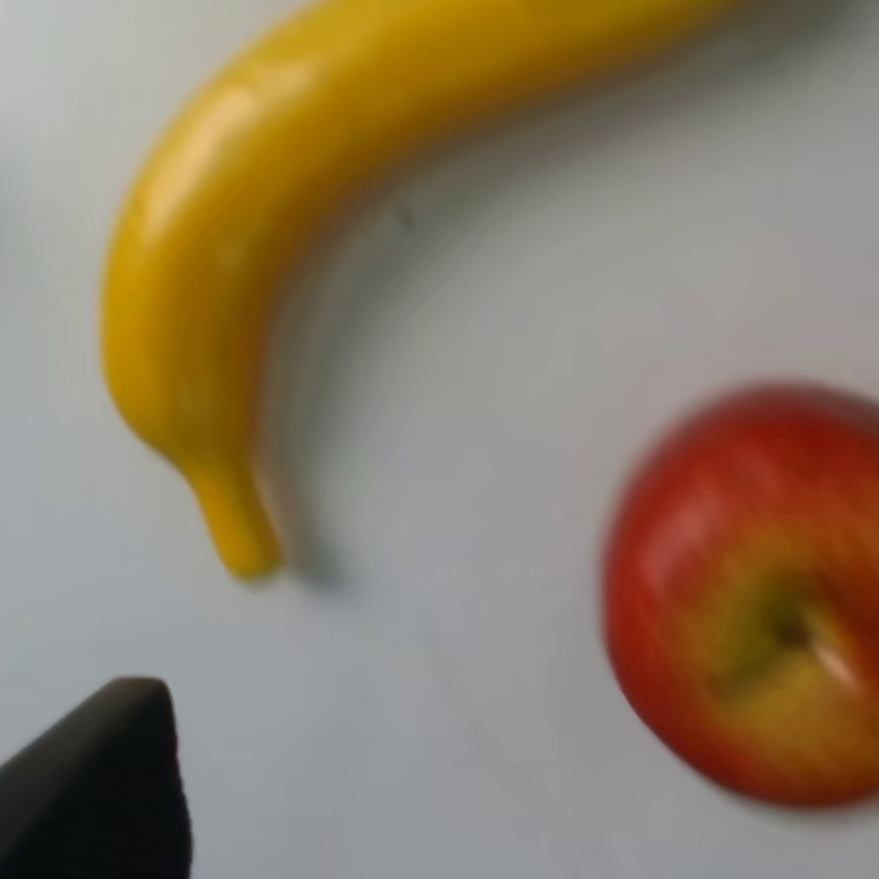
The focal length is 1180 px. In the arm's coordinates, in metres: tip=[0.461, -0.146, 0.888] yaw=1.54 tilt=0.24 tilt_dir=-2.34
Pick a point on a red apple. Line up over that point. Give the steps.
Red apple: pixel (807, 592)
Spot straight below the gripper: (663, 435)
Error right in the image ≈ 0.027 m
Error up in the image ≈ -0.024 m
Image right, in the arm's axes = (cos(yaw), sin(yaw)) = (cos(1.54), sin(1.54)) = (0.031, 1.000)
Image up, in the arm's axes = (-sin(yaw), cos(yaw)) = (-1.000, 0.031)
Move = error right · image right + error up · image up = 0.027 · (0.031, 1.000) + (-0.024) · (-1.000, 0.031) = (0.025, 0.026) m
New position = tip + move = (0.461, -0.146) + (0.025, 0.026) = (0.486, -0.120) m
Distance to move = √(0.025² + 0.026²) = 0.036 m
Already lined up (within 0.02 m)? 0.036 ≥ 0.02, so no
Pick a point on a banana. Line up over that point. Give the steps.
Banana: pixel (343, 154)
Spot straight below the gripper: (663, 435)
Error right in the image ≈ -0.075 m
Error up in the image ≈ 0.054 m
Image right, in the arm's axes = (cos(yaw), sin(yaw)) = (cos(1.54), sin(1.54)) = (0.031, 1.000)
Image up, in the arm's axes = (-sin(yaw), cos(yaw)) = (-1.000, 0.031)
Move = error right · image right + error up · image up = -0.075 · (0.031, 1.000) + 0.054 · (-1.000, 0.031) = (-0.056, -0.073) m
New position = tip + move = (0.461, -0.146) + (-0.056, -0.073) = (0.405, -0.219) m
Distance to move = √((-0.056)² + (-0.073)²) = 0.092 m
Already lined up (within 0.02 m)? 0.092 ≥ 0.02, so no
